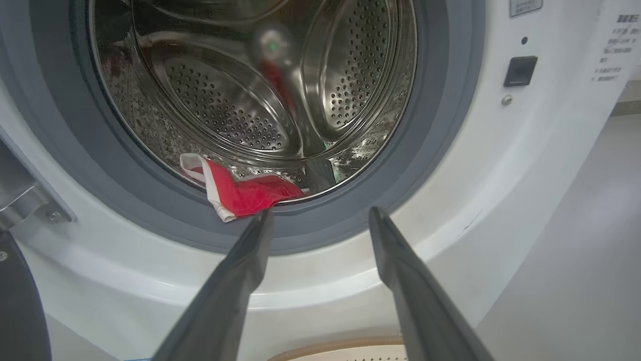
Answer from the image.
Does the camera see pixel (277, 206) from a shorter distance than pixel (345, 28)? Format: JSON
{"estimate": true}
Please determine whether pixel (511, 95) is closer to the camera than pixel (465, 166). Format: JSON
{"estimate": true}
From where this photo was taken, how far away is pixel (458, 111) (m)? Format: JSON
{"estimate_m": 0.198}
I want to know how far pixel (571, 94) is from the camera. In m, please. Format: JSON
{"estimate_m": 0.183}
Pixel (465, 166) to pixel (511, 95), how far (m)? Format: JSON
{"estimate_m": 0.069}
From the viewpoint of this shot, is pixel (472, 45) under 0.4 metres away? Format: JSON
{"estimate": true}
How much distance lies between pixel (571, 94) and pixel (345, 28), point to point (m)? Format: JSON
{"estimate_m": 0.389}
